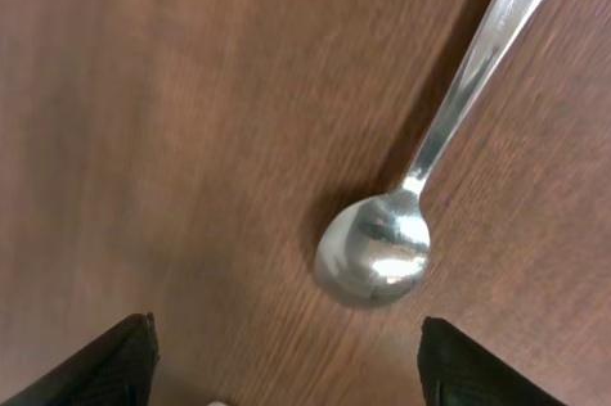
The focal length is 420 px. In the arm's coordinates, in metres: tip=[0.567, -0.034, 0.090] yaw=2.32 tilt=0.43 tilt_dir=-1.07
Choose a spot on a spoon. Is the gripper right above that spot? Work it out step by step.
Spoon: at (373, 247)
Spot straight below the gripper: (362, 219)
Offset right in the image ≈ 0.005 m
Offset up in the image ≈ -0.013 m
Image right, in the arm's axes = (cos(yaw), sin(yaw)) = (cos(2.32), sin(2.32)) = (-0.681, 0.732)
Image up, in the arm's axes = (-sin(yaw), cos(yaw)) = (-0.732, -0.681)
Move = offset right · image right + offset up · image up = 0.005 · (-0.681, 0.732) + (-0.013) · (-0.732, -0.681) = (0.006, 0.013) m
Goal = tip + move = (0.567, -0.034) + (0.006, 0.013) = (0.573, -0.021) m
Length of the move = √(0.006² + 0.013²) = 0.014 m
Lined up (within 0.02 m)? 0.014 < 0.02, so yes
